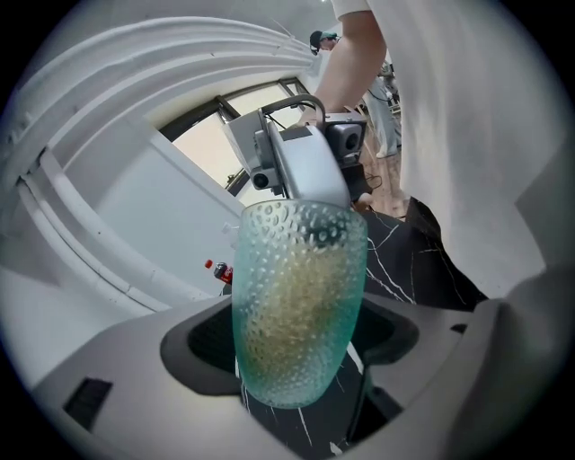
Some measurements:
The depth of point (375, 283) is 21.1 cm.
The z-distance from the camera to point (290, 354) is 6.1 cm.
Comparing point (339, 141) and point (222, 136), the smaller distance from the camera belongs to point (339, 141).
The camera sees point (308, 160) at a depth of 6.5 cm.
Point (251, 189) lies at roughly 134.4 cm from the camera.
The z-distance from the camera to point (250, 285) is 7.1 cm.
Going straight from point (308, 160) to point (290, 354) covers 10.7 cm.
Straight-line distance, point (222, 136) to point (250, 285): 177.8 cm.
